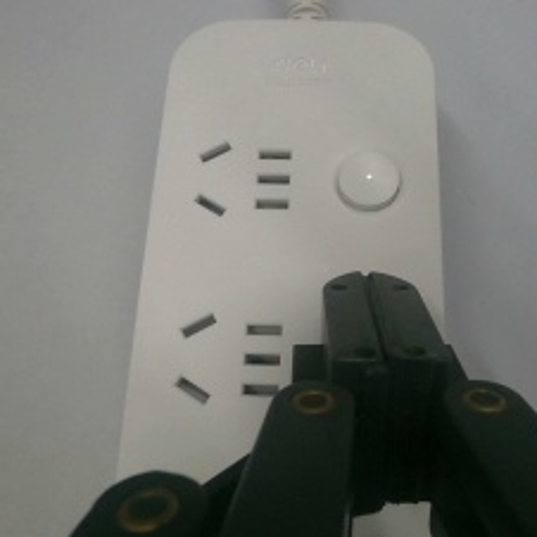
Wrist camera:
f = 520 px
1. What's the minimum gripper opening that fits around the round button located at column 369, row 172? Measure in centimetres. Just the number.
1.4
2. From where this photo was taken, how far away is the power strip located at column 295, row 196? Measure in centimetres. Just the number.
12.1
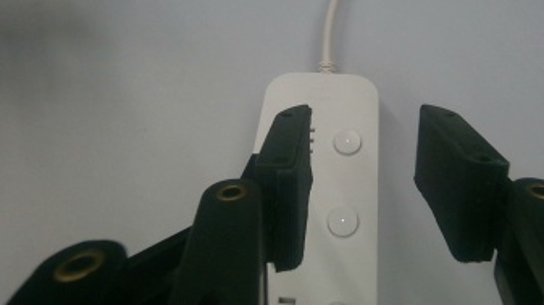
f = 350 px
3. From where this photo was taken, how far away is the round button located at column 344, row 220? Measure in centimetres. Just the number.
16.7
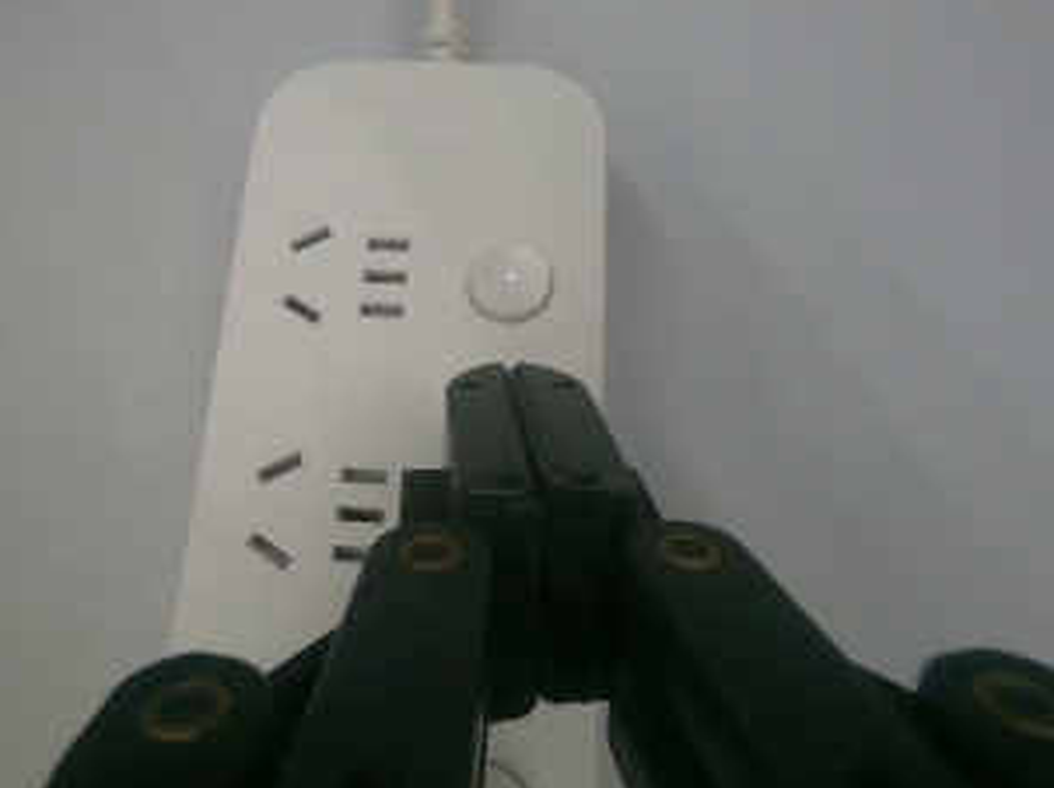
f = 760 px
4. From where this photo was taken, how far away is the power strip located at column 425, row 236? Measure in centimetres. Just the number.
13.8
